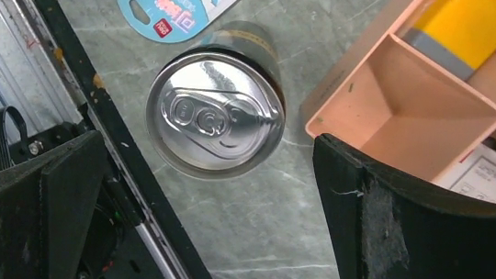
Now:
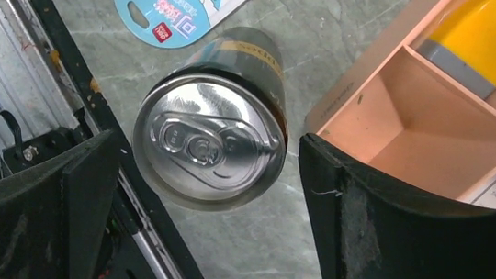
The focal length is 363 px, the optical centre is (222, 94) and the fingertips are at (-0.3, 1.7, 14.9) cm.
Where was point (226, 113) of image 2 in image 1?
[231, 87]
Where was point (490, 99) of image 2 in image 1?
[470, 81]
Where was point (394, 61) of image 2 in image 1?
[381, 50]
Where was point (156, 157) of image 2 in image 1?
[166, 130]
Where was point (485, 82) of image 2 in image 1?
[464, 65]
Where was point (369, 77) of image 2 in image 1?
[358, 64]
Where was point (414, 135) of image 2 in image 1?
[403, 120]
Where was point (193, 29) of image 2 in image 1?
[192, 24]
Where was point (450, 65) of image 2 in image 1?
[432, 51]
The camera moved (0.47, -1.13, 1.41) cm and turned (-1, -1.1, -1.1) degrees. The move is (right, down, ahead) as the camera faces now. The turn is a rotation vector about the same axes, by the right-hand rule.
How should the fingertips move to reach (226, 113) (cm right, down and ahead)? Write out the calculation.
Match in image 1: (231, 87)
Lens distortion: small
Without the rotation = (231, 87) rotated by (1, 1.1, 1.1) degrees = (238, 81)
Parallax in y = 81 − 113 = -32 px
Pixels from centre = 81 − 94 = -13 px
Depth = (focal length × move down − pixels from centre × move ahead) / parallax = (363 × (-1.13) − (-13) × 1.41) / (-32) = (-410.19 − (-18.33)) / (-32) = -391.86 / (-32) = 12.2 cm
Right of the camera = (x − centre x) × depth / focal length = (226 − 222) × 12.2 / 363 = 0.1 cm
Down from the camera = (y − centre y) × depth / focal length = (113 − 94) × 12.2 / 363 = 0.6 cm
Offset = (right, down, depth) − fingertips = (0.1, 0.6, 12.2) − (-0.3, 1.7, 14.9) = (0.4, -1.1, -2.7) cm
Between the fingers? no
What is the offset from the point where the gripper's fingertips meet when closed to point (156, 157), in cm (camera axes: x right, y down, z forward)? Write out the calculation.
Match in image 1: (166, 130)
Lens distortion: small
Without the rotation = (166, 130) rotated by (1, 1.1, 1.1) degrees = (173, 123)
Parallax in y = 123 − 157 = -34 px
Pixels from centre = 123 − 94 = 29 px
Depth = (focal length × move down − pixels from centre × move ahead) / parallax = (363 × (-1.13) − 29 × 1.41) / (-34) = (-410.19 − 40.89) / (-34) = -451.08 / (-34) = 13.3 cm
Right of the camera = (x − centre x) × depth / focal length = (156 − 222) × 13.3 / 363 = -2.4 cm
Down from the camera = (y − centre y) × depth / focal length = (157 − 94) × 13.3 / 363 = 2.3 cm
Offset = (right, down, depth) − fingertips = (-2.4, 2.3, 13.3) − (-0.3, 1.7, 14.9) = (-2.1, 0.6, -1.6) cm
Between the fingers? maybe
